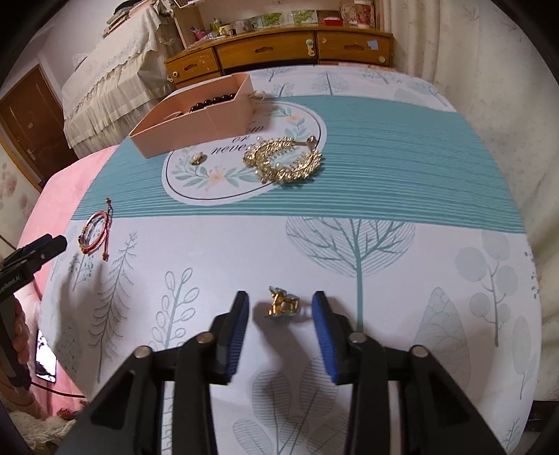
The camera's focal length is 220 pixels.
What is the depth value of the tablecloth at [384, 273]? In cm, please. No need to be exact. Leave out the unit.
13

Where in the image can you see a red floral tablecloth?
No red floral tablecloth in view

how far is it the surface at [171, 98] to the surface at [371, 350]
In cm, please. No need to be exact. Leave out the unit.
43

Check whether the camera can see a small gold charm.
Yes

